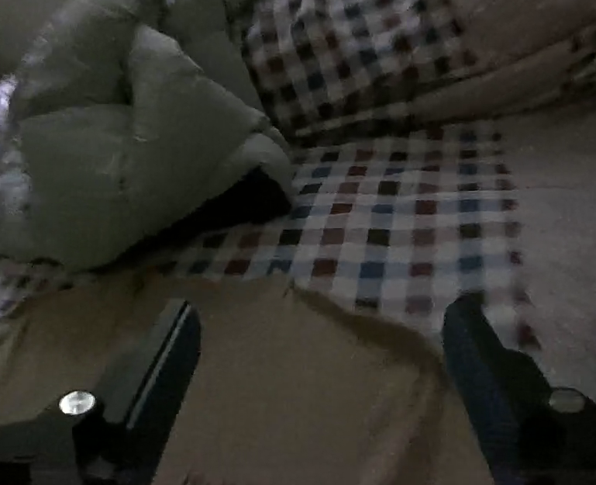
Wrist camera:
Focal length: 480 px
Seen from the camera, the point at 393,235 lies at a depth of 51.3cm.
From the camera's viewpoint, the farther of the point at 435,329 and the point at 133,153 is the point at 133,153.
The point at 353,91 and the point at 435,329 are 39.1cm apart.
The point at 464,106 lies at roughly 64.2cm from the camera.
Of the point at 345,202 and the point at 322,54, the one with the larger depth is the point at 322,54.
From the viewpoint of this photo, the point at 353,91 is 65.5cm away.
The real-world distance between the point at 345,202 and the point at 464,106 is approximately 24.4cm.
